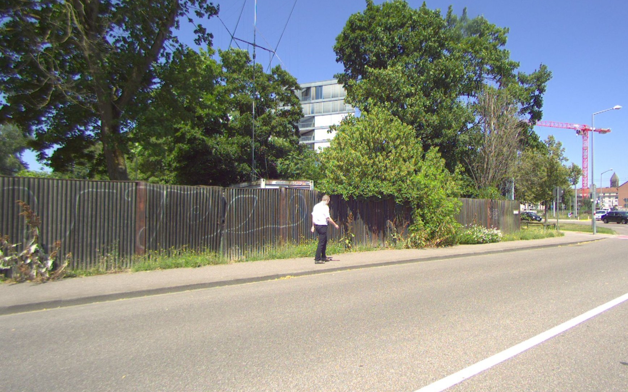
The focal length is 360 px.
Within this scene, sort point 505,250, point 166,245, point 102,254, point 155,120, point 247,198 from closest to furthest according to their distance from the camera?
point 102,254 < point 166,245 < point 247,198 < point 505,250 < point 155,120

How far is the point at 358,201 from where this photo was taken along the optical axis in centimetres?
1297

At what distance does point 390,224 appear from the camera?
13672 mm

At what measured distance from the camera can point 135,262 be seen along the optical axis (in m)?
8.54

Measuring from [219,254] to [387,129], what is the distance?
10531 millimetres

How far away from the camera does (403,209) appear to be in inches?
568

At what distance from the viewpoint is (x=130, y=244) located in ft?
28.6

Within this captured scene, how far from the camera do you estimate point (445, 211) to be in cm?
1481

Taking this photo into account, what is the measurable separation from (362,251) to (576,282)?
5.78 metres

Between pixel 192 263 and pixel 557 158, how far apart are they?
38.1m

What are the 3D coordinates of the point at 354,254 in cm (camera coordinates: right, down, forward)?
(125, 172, 1090)

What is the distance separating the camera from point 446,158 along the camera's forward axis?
2116cm

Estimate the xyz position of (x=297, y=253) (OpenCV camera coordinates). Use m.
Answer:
(-0.48, 1.66, 10.73)

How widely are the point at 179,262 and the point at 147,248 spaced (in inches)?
32.3

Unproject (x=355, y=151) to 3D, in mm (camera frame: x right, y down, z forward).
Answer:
(1960, -2008, 16529)

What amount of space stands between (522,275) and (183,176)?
28.2 m

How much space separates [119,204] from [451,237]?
12.5 meters

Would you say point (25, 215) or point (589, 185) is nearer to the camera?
point (25, 215)

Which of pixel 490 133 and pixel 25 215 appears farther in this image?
pixel 490 133

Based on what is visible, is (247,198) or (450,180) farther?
(450,180)

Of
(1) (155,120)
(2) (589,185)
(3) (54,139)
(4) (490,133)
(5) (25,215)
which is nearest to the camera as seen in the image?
(5) (25,215)

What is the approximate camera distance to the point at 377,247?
502 inches

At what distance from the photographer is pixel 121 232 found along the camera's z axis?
28.2 feet
